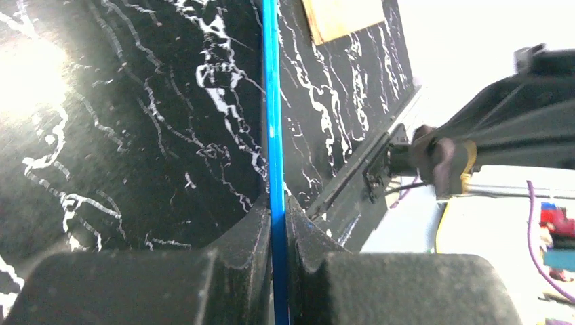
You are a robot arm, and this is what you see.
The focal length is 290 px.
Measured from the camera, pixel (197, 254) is 3.3 centimeters away.
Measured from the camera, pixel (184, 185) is 25.9 centimeters away.
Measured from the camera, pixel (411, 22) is 65.6 centimeters away.
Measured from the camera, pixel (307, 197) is 39.0 centimeters away.
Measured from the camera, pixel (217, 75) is 28.4 centimeters away.
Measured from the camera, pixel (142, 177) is 23.2 centimeters away.
